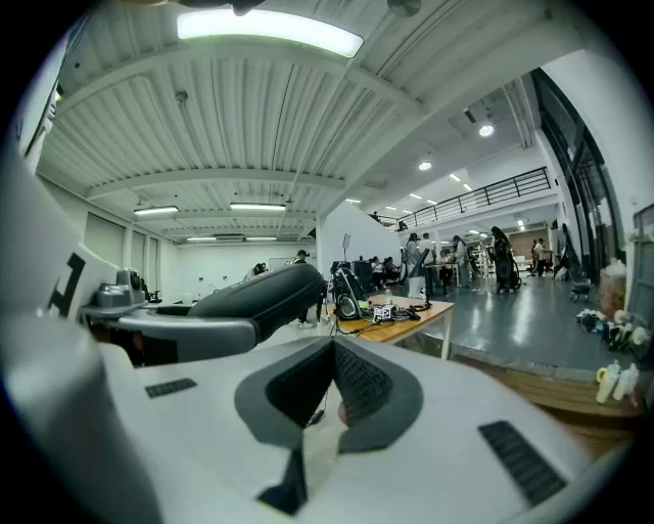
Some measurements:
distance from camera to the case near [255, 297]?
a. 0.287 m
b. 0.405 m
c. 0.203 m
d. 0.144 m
d
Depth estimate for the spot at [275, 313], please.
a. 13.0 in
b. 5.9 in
b
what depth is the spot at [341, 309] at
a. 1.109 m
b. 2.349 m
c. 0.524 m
a
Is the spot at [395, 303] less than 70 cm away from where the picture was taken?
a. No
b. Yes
a
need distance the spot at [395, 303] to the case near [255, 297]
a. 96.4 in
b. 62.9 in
b
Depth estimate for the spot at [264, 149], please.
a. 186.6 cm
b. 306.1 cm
a
